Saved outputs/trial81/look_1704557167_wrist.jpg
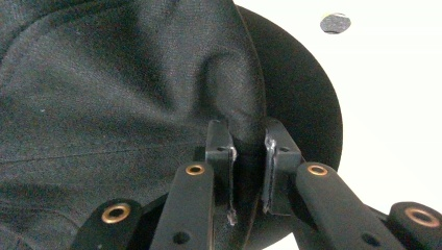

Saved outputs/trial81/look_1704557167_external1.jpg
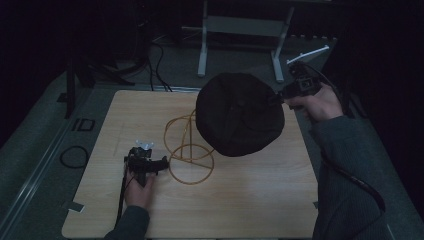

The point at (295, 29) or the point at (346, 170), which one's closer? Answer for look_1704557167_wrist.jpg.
the point at (346, 170)
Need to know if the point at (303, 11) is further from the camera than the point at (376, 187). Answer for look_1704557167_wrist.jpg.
yes
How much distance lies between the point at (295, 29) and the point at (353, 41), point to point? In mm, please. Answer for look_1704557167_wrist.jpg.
94 millimetres
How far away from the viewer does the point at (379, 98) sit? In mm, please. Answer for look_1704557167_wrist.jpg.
325 millimetres
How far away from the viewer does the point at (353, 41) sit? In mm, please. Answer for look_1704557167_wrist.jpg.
353 millimetres
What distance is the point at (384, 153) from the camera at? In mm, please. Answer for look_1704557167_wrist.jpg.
311 millimetres
